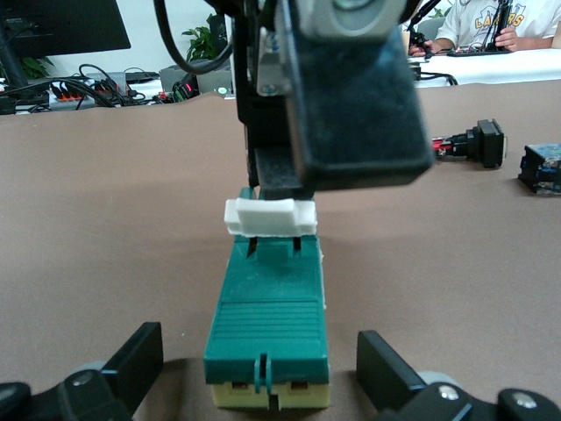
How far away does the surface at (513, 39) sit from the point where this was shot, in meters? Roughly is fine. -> 1.24 meters.
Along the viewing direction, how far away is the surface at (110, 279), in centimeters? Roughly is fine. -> 20 centimeters.
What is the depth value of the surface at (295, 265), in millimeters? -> 155 millimeters.
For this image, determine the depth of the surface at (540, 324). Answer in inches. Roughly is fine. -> 6 inches.
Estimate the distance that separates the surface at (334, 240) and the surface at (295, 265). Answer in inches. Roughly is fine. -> 3 inches.
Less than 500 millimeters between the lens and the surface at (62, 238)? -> Yep.
